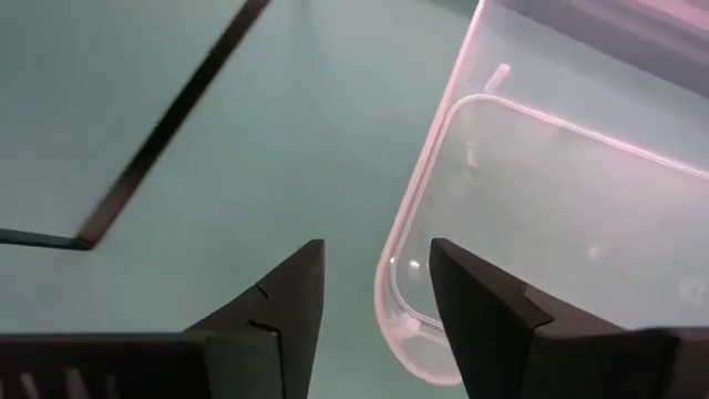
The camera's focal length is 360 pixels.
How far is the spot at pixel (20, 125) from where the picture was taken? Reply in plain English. The z-distance from the camera to the spot at pixel (20, 125) is 7.4 inches.
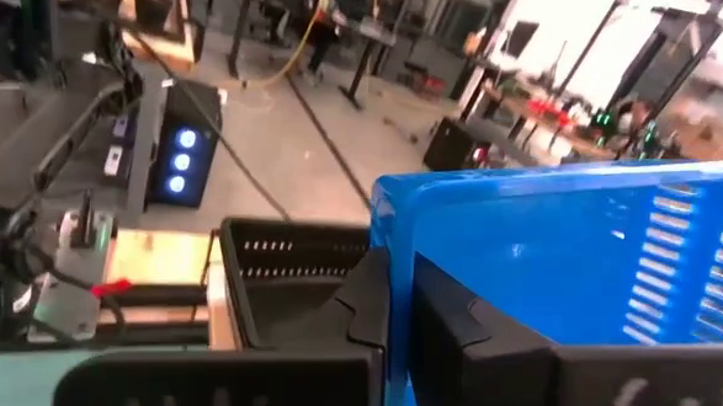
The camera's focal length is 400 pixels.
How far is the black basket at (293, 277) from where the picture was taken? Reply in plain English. The z-distance from the camera to the black basket at (293, 277) is 12.5 inches.
